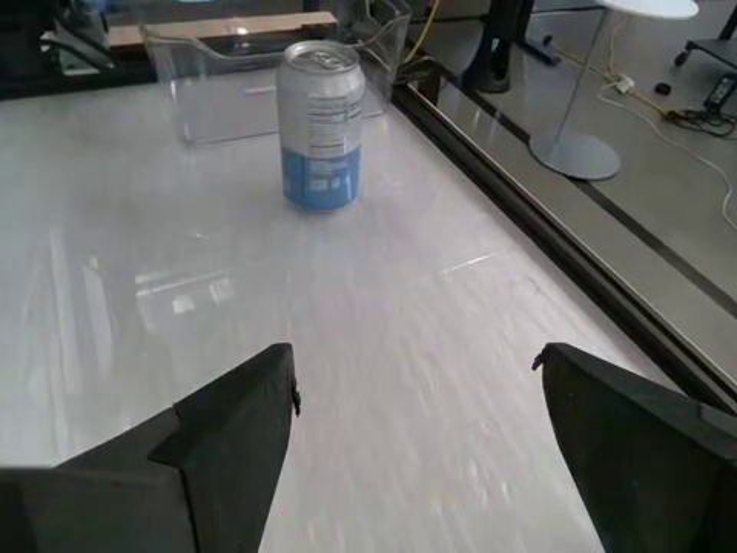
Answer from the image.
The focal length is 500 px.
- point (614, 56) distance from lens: 129 in
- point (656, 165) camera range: 92 in
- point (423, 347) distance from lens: 13 in
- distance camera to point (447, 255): 16 in
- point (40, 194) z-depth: 16 in
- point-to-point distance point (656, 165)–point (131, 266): 100 in
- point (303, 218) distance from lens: 17 in
